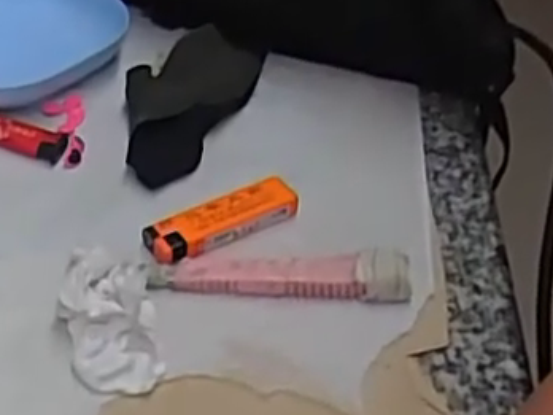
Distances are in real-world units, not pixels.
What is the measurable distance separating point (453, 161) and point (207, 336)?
0.188 m

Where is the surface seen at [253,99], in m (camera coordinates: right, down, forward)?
(-0.013, -0.063, 0.574)

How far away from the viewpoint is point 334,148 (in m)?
0.561

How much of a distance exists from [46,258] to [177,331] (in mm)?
78

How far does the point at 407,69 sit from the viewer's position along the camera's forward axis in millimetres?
601

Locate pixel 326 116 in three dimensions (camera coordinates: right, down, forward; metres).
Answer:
(0.028, -0.053, 0.580)

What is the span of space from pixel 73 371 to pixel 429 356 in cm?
15.8

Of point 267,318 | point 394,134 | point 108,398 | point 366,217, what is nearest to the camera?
point 108,398

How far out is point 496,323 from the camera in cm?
48.5

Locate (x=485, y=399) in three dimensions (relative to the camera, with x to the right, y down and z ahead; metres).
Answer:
(0.085, 0.080, 0.454)

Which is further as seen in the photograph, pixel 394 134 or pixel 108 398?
pixel 394 134

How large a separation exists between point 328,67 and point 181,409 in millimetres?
256

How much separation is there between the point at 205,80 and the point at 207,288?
14.4cm

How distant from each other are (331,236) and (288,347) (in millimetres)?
72

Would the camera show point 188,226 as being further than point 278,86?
No

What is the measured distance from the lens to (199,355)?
44.3 centimetres

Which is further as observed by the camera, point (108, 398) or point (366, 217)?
point (366, 217)

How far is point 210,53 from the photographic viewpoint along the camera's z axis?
1.884 feet

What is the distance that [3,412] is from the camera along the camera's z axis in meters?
0.410

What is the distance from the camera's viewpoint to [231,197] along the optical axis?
19.68 inches

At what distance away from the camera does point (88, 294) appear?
0.437 m

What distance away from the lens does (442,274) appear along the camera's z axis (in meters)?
0.497

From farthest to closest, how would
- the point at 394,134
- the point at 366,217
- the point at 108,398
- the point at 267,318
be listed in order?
the point at 394,134
the point at 366,217
the point at 267,318
the point at 108,398
